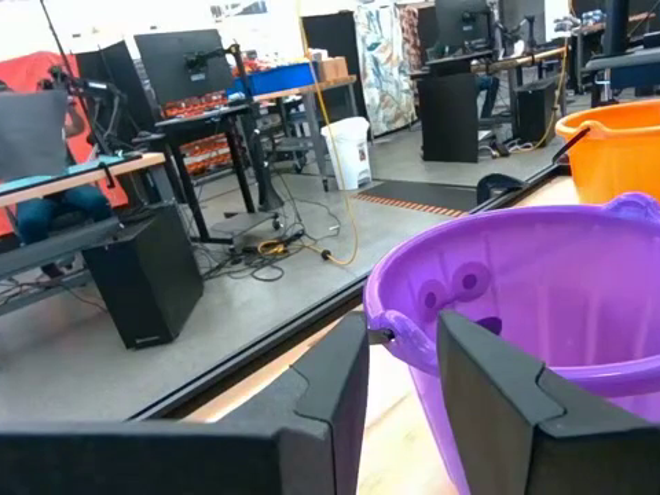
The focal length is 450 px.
Distance between end-effector fingertips and the purple bucket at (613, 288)? In mm, please.
200 mm

